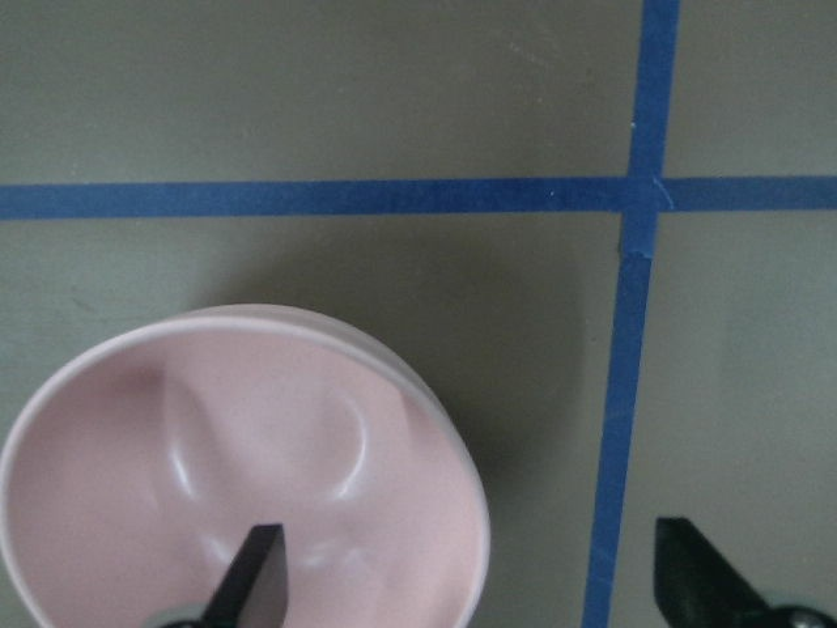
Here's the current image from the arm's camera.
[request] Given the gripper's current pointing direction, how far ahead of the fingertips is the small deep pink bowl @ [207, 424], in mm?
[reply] about 41 millimeters
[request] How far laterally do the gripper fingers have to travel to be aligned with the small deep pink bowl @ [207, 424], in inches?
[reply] left: 3.3 inches
